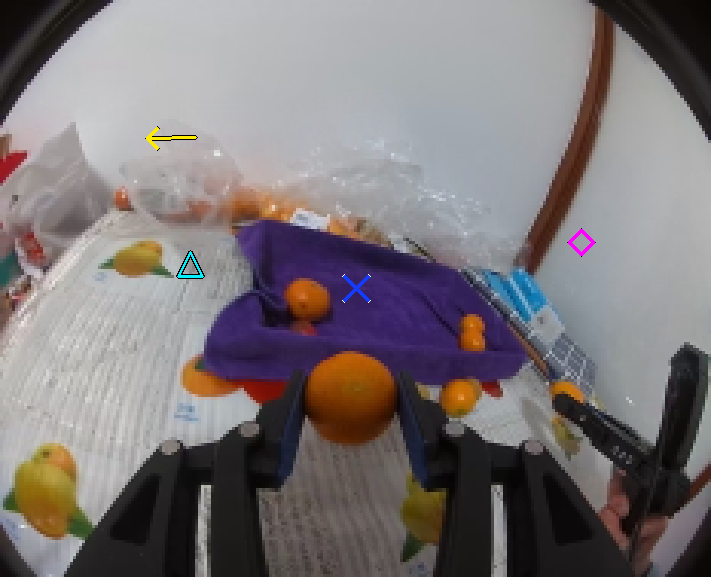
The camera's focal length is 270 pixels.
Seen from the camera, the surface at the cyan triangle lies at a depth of 25.2 cm.
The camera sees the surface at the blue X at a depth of 33.4 cm.
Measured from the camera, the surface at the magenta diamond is 54.6 cm away.
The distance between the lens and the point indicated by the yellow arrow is 31.7 cm.
